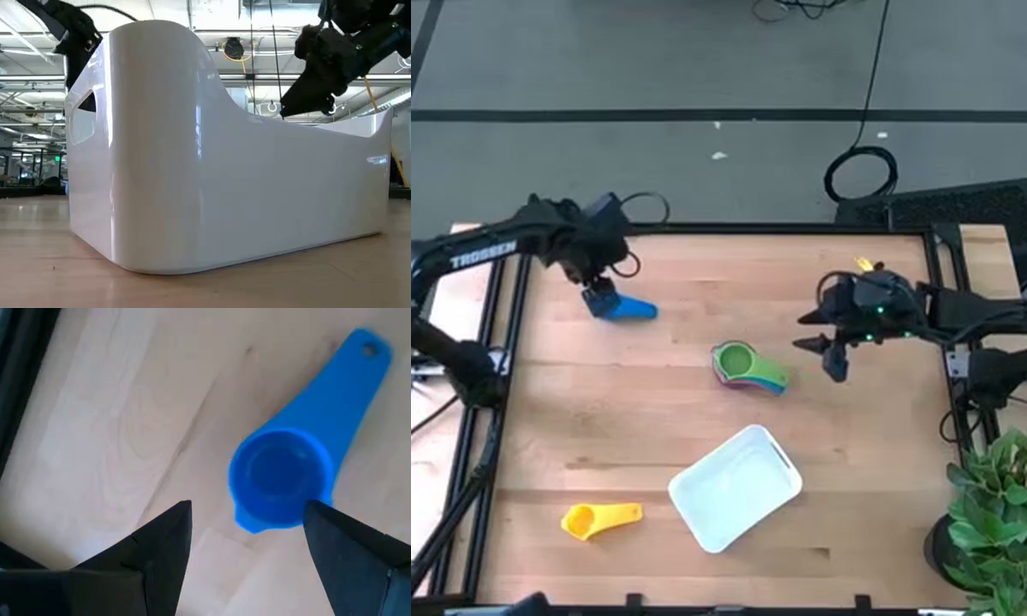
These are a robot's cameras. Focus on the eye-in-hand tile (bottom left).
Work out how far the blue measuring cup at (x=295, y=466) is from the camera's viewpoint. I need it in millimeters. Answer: It's roughly 166 millimeters from the lens.
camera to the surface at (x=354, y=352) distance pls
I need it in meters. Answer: 0.152 meters or so.
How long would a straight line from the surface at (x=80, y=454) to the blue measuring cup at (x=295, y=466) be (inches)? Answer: Approximately 6.2 inches.
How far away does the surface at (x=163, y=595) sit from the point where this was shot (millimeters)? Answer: Roughly 70 millimeters.
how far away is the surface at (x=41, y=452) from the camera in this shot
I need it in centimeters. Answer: Looks like 22.5 centimeters.
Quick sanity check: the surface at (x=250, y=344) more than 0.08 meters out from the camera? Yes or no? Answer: Yes.
